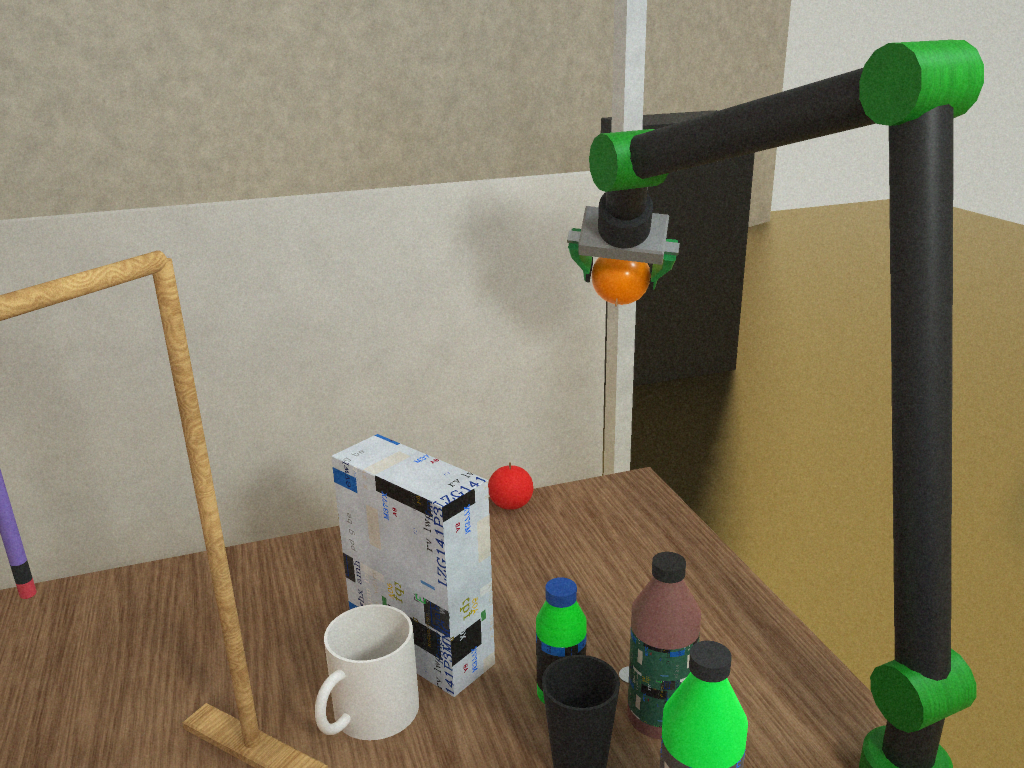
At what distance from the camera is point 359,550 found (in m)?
0.91

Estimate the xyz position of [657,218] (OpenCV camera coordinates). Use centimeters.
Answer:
(16.2, -18.4, 96.7)

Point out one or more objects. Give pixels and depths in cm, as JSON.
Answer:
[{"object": "box", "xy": [420, 552], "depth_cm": 83.6}, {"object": "mug", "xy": [373, 684], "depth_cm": 80.6}]

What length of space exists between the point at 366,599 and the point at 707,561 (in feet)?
1.41

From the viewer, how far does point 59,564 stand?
1.28m

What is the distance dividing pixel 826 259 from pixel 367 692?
4686 millimetres

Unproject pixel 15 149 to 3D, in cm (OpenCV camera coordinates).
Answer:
(-161.8, -76.4, 282.8)

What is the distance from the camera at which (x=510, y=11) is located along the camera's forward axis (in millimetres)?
3955

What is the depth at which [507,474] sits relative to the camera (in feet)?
3.88

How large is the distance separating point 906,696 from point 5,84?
3065 mm

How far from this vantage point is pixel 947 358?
0.65 metres

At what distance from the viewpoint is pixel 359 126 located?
3622mm

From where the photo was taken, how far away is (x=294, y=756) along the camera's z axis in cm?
80.1

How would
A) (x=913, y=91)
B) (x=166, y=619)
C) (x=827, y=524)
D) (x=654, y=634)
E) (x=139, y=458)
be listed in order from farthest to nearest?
(x=827, y=524), (x=139, y=458), (x=166, y=619), (x=654, y=634), (x=913, y=91)

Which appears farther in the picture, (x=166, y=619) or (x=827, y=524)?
(x=827, y=524)

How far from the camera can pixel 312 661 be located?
0.94 metres

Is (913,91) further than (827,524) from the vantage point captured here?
No

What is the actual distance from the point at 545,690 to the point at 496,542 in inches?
15.56
